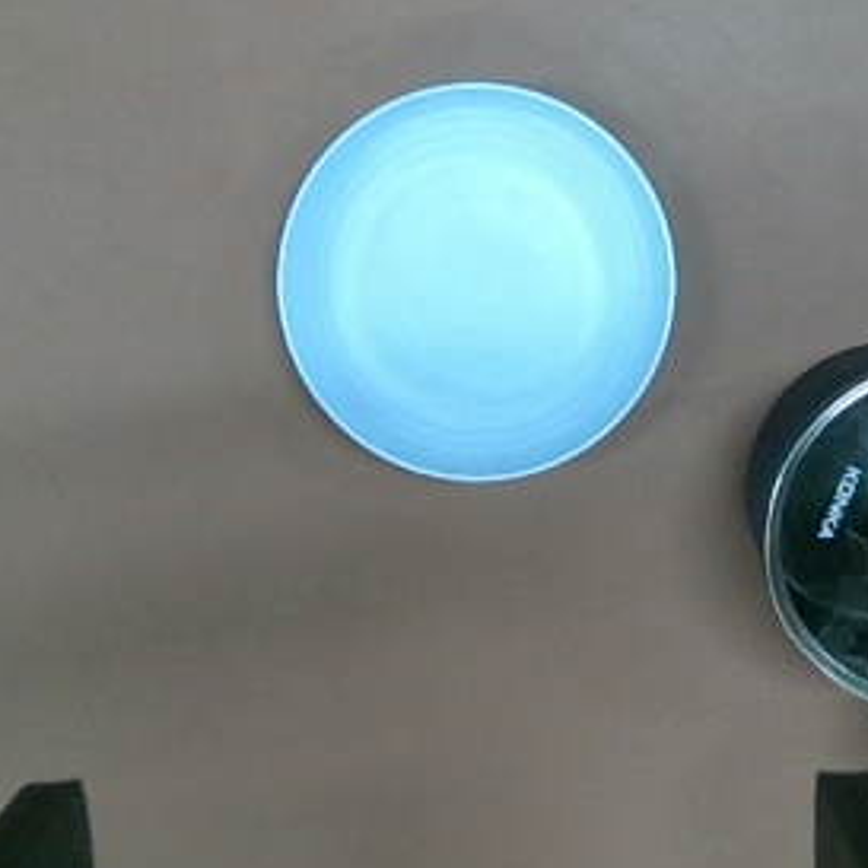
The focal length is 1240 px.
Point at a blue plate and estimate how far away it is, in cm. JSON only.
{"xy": [475, 284], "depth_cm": 63.6}
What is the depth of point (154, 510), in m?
0.659
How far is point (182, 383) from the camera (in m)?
0.651
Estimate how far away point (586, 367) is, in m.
0.637
